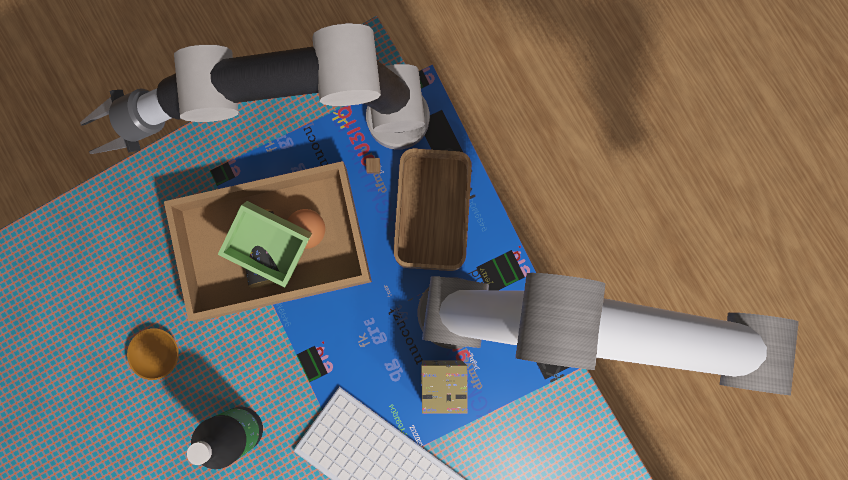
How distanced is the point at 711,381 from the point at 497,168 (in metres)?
0.798

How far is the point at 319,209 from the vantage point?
1.612 meters

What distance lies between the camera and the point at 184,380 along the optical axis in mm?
1590

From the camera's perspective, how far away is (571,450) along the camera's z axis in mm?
1580

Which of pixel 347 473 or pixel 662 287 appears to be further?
pixel 662 287

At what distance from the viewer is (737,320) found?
1247 millimetres

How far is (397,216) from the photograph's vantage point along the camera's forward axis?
1562 millimetres

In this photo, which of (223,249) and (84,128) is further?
(84,128)

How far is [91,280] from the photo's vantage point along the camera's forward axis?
1.605 meters

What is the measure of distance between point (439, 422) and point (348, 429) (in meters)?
0.153

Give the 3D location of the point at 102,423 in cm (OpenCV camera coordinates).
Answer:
(-54.0, 30.8, 158.4)

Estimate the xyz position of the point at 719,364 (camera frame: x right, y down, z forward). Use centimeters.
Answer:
(37.1, 15.6, 118.2)

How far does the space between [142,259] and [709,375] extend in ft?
5.081

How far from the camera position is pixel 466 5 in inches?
101.41

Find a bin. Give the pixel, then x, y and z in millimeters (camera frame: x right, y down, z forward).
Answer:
(266, 236), at (-257, -6, 1538)

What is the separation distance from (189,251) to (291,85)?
1.497 feet

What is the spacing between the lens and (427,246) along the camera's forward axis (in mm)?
1607

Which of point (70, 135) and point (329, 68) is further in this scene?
point (70, 135)
